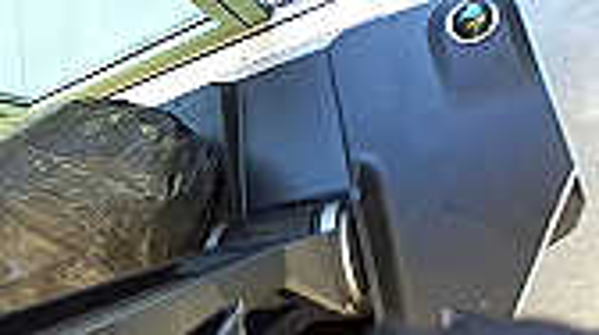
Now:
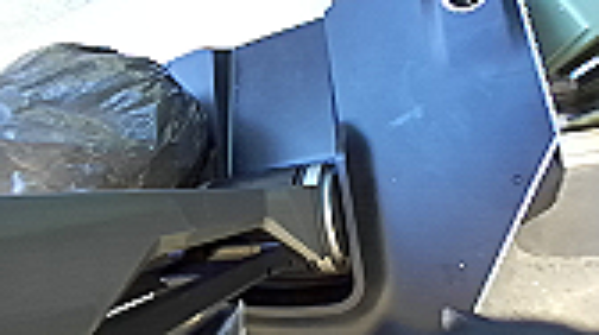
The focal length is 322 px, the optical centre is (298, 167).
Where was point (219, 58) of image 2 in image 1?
[226, 92]
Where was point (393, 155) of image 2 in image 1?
[407, 189]
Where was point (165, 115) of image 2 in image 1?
[175, 165]
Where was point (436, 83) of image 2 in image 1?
[447, 116]
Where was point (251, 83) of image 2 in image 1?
[259, 116]
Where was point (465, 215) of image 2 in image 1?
[484, 250]
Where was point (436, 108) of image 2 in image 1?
[448, 141]
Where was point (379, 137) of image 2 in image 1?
[392, 172]
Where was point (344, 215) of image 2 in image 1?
[361, 256]
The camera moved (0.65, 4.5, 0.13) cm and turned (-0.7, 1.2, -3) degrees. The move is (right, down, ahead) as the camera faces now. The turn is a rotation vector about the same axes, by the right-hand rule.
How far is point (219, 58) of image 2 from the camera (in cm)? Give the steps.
Same point in image 1: (226, 92)
Lens distortion: small
With the camera's turn undone = (226, 92) rotated by (0.7, -1.2, 3) degrees = (223, 84)
Parallax in y = 84 - 58 = 26 px
Pixels from centre = 84 - 167 = -83 px
Depth = (focal length * move down - pixels from centre * move ahead) / parallax = (322 * 4.5 - (-83) * 0.13) / 26 = (1449 - (-10.79)) / 26 = 1459.79 / 26 = 56.1 cm
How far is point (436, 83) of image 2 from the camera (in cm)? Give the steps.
Same point in image 1: (447, 116)
Lens distortion: small
With the camera's turn undone = (447, 116) rotated by (0.7, -1.2, 3) degrees = (442, 120)
Parallax in y = 120 - 83 = 37 px
Pixels from centre = 120 - 167 = -47 px
Depth = (focal length * move down - pixels from centre * move ahead) / parallax = (322 * 4.5 - (-47) * 0.13) / 37 = (1449 - (-6.11)) / 37 = 1455.11 / 37 = 39.3 cm
